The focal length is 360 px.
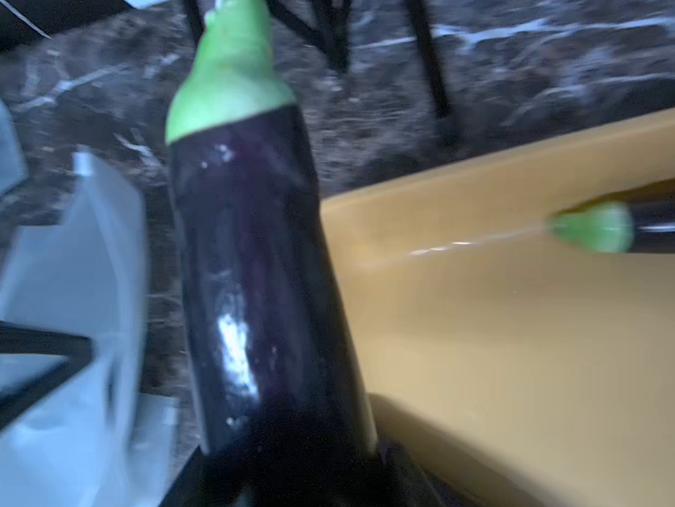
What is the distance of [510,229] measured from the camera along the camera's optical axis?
0.848ft

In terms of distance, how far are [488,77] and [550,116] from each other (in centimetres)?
5.3

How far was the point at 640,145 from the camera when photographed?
0.650ft

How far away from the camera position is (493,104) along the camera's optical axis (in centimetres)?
29.2

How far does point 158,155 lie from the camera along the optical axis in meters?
0.35

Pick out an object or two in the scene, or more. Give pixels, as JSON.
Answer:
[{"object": "eggplant", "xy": [253, 265]}]

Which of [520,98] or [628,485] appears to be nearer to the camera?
[628,485]

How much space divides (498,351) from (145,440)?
0.27 meters

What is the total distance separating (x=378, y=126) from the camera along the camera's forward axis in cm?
30.7

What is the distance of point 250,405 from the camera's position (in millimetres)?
65

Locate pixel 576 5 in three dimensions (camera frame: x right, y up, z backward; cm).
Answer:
(18.0, 17.7, -29.9)

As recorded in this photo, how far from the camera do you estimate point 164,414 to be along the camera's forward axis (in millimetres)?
280

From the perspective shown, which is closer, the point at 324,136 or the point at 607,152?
the point at 607,152

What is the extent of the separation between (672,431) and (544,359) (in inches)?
2.56

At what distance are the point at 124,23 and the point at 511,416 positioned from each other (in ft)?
1.80

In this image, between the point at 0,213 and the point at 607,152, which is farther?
the point at 0,213

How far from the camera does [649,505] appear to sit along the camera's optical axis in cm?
21.4

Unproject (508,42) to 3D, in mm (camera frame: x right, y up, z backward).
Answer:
(133, 156, -303)
